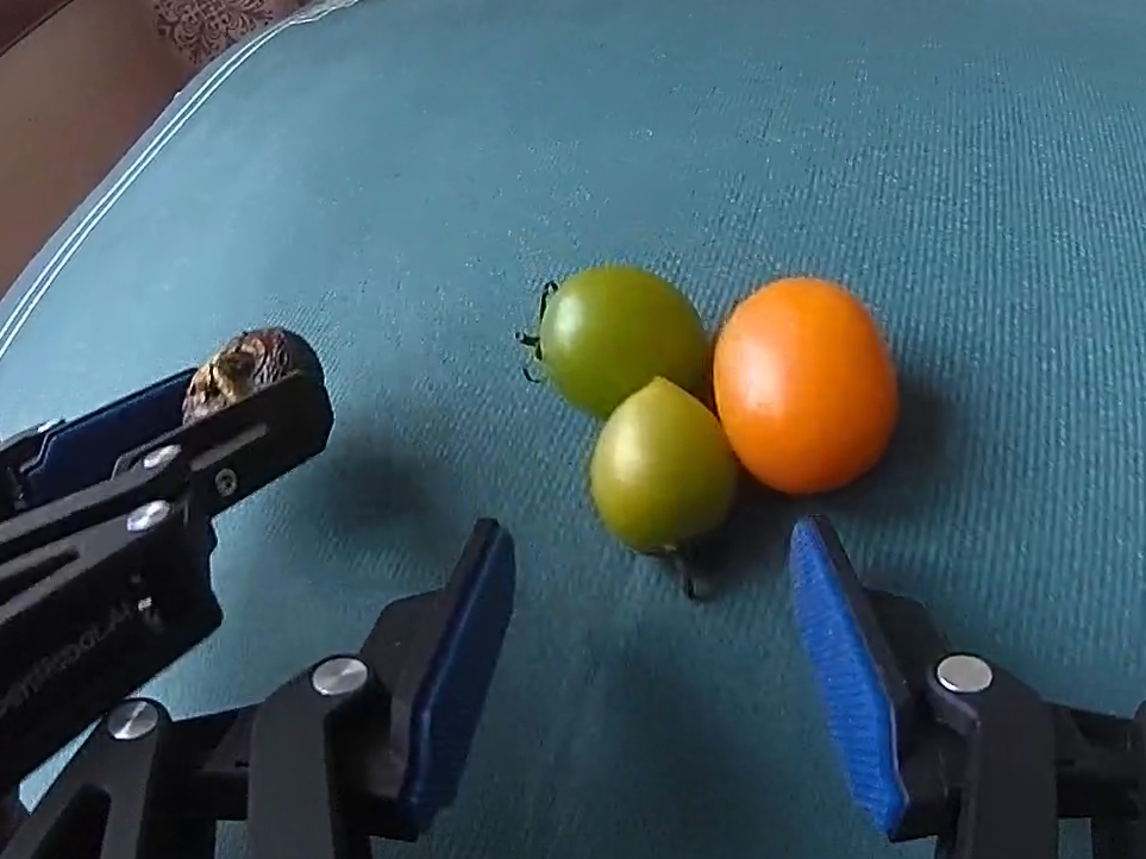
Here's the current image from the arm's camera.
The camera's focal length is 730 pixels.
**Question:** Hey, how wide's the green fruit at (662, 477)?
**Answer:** 2.9 centimetres.

